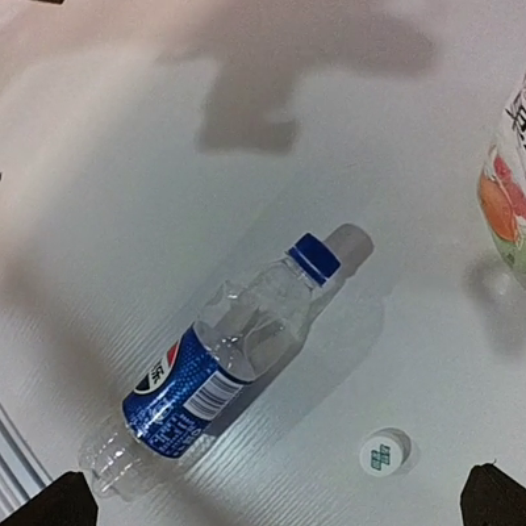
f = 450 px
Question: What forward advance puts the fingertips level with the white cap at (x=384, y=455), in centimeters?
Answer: 13.5

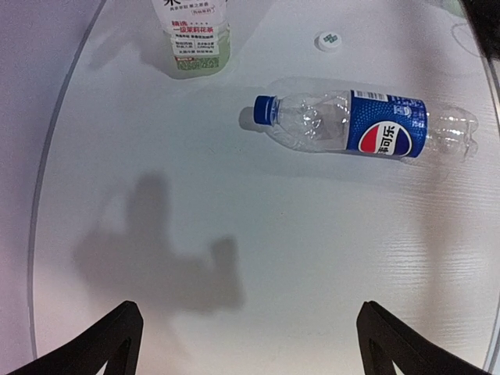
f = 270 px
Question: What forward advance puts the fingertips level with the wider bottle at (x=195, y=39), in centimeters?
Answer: 24.7

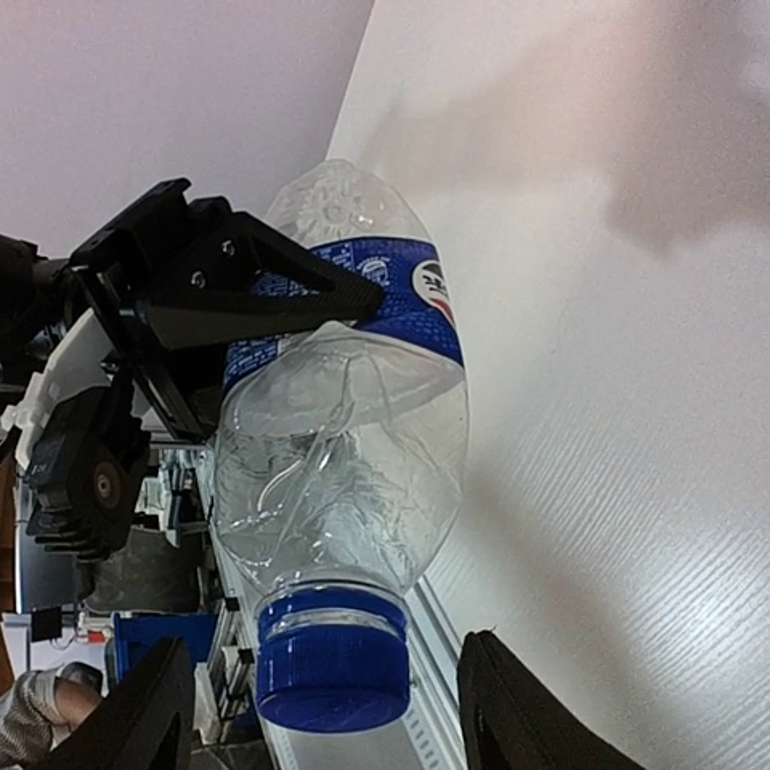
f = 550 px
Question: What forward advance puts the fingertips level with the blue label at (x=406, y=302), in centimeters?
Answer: 10.6

